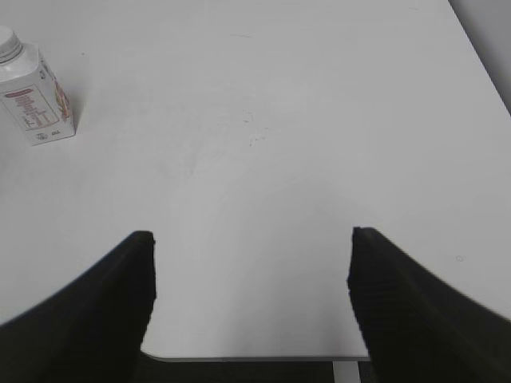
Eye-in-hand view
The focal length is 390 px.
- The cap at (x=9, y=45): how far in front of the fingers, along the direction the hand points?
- Approx. 292mm
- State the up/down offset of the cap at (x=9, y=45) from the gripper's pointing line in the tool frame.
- 33mm up
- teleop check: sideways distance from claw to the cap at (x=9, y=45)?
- 222mm to the left
